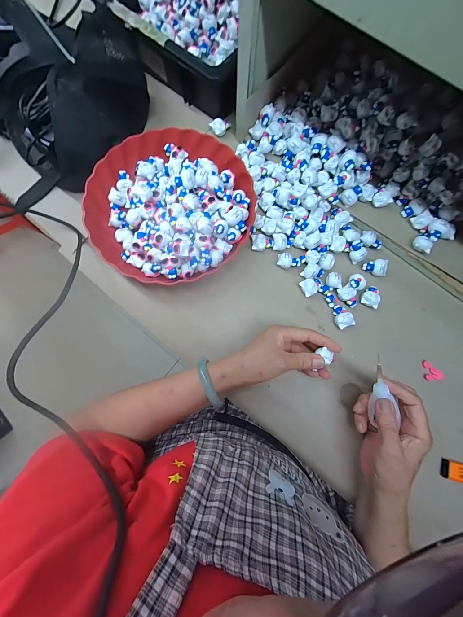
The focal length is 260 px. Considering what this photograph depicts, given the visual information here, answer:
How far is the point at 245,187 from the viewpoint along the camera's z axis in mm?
389

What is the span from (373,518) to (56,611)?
33.0 centimetres

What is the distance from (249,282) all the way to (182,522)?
297 millimetres

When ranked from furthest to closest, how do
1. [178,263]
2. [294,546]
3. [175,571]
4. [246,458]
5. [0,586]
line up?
[178,263] > [246,458] > [294,546] > [175,571] > [0,586]

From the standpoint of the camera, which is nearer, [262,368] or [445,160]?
[262,368]

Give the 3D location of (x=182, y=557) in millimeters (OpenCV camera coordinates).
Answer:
(-34, 173, 178)

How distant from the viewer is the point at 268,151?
16.25 inches

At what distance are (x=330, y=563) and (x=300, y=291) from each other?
30.0 cm

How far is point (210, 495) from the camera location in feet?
0.75

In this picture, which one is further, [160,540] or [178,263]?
[178,263]

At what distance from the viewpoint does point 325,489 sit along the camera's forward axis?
406 millimetres

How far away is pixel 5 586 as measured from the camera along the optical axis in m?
0.13

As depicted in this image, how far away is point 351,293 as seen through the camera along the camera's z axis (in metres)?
0.38

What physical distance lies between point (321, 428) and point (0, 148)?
0.71 m

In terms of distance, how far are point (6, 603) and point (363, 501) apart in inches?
14.23

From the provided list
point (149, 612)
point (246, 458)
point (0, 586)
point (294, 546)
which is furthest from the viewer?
point (246, 458)

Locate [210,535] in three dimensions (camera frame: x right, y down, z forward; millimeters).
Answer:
(-16, 176, 199)

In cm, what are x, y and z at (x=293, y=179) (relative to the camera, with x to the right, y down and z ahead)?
(9.6, -20.2, 40.0)

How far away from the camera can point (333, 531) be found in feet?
0.87

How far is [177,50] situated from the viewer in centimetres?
37.1

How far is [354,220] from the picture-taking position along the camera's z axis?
409 millimetres

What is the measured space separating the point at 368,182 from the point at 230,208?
0.24 metres

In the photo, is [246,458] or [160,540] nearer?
[160,540]
